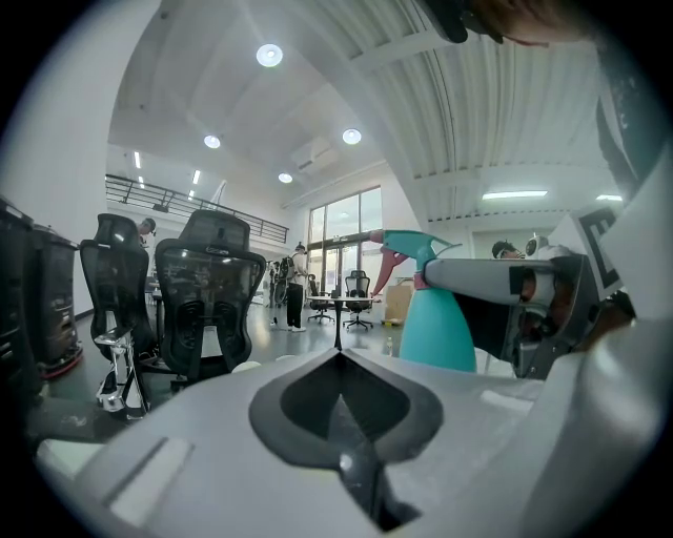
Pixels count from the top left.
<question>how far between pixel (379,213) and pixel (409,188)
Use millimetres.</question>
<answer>2722 mm.</answer>
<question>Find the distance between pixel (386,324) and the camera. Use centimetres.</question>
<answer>370.0 cm.</answer>
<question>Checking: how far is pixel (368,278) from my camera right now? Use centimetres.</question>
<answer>329.9 cm.</answer>
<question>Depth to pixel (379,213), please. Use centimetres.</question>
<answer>477.6 cm.</answer>
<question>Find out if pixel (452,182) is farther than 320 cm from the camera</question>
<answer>No.</answer>
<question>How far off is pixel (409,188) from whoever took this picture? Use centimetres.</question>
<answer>211.8 cm.</answer>
